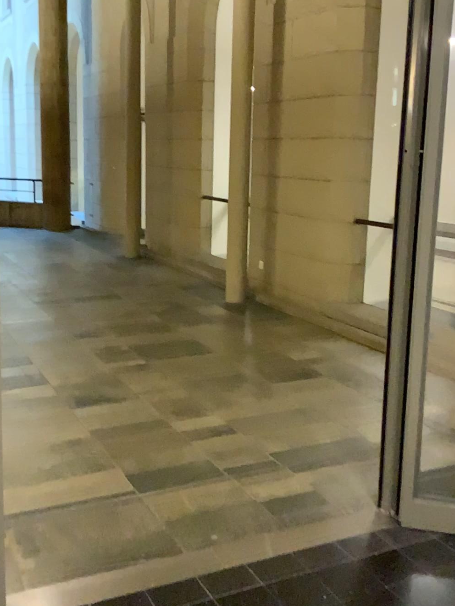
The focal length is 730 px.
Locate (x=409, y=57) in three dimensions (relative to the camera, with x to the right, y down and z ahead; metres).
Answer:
(0.72, -0.97, 2.85)

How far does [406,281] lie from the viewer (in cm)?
304

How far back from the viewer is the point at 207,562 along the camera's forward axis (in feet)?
9.29

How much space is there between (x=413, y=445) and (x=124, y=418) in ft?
5.85

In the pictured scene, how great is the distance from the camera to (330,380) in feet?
16.5

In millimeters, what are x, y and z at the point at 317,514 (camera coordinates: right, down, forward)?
(388, 917, 3230)

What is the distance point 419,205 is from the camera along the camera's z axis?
2.87 meters

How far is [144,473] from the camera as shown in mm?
3561

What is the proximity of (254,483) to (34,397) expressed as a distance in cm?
167

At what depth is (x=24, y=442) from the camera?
3881 millimetres

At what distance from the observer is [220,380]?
4932 mm

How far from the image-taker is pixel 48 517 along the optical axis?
10.2 ft

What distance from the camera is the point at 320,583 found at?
2715 mm

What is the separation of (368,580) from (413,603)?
19 centimetres

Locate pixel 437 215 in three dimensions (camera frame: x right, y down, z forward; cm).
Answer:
(82, -34, 285)
